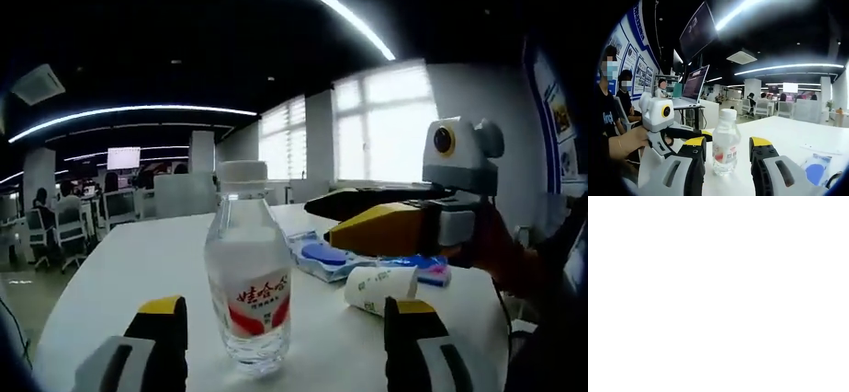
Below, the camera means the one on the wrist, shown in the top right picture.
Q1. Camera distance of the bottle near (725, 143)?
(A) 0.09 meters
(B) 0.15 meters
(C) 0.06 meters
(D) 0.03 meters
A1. (B)

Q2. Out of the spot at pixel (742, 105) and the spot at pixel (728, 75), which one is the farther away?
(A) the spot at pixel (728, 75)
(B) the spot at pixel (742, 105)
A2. (A)

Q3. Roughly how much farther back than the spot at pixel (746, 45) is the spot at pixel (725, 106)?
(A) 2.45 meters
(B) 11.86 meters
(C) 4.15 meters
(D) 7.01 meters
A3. (A)

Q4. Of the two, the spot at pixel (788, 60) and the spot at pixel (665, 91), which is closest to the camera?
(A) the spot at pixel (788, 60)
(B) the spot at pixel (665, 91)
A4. (B)

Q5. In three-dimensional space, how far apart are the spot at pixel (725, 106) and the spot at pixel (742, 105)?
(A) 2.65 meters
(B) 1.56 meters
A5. (B)

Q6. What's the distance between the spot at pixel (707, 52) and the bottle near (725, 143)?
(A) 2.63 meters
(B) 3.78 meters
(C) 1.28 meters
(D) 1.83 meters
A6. (B)

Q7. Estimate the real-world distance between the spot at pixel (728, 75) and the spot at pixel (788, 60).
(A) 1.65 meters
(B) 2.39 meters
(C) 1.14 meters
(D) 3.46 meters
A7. (D)

